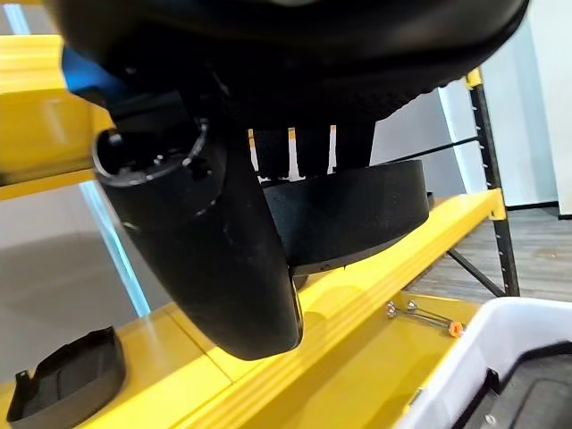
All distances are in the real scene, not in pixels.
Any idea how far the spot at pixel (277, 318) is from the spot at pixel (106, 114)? Estimated: 0.314 meters.
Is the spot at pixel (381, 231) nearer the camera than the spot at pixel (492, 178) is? yes
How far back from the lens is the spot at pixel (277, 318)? Roughly 0.077 meters.
